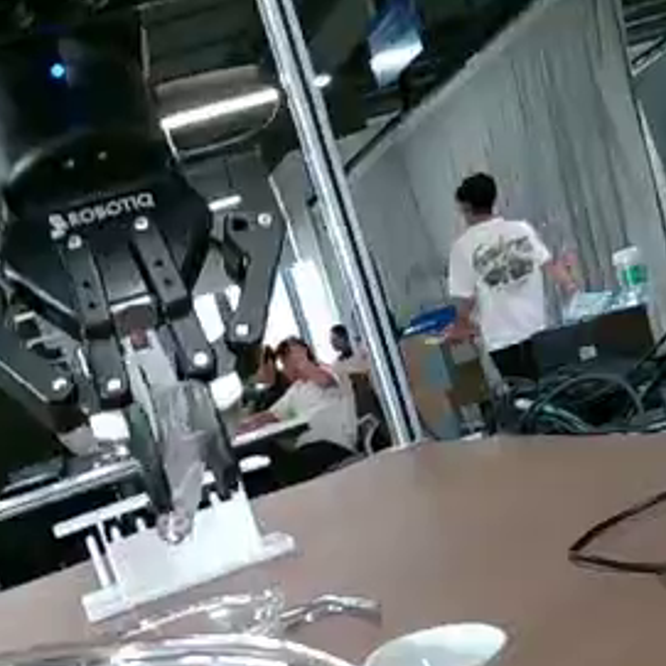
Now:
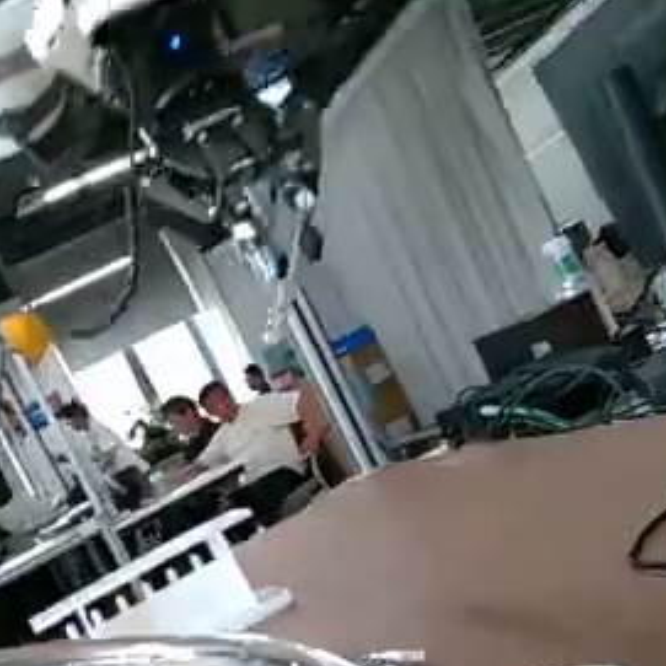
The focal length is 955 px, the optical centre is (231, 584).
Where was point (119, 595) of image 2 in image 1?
[139, 517]
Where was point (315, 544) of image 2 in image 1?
[334, 503]
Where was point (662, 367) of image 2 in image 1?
out of view
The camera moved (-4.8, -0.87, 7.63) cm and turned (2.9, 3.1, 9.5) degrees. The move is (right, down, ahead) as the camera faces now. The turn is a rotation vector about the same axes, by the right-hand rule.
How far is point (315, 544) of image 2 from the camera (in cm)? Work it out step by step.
Same point in image 1: (334, 503)
Lens distortion: small
With the camera's turn undone = (334, 503) rotated by (-2.9, -3.1, -9.5) degrees = (271, 540)
Shift in x = 271 - 315 = -44 px
Pixels from centre = 271 - 231 = 40 px
Depth = (focal length · move right - pixels from centre · move ahead) / shift = (955 · (-4.8) - 40 · 7.63) / (-44) = (-4584 - 305.2) / (-44) = -4889.2 / (-44) = 111.1 cm
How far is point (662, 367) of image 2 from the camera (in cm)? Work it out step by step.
Same point in image 1: out of view, so can't triangulate
Depth ≈ 98.4 cm
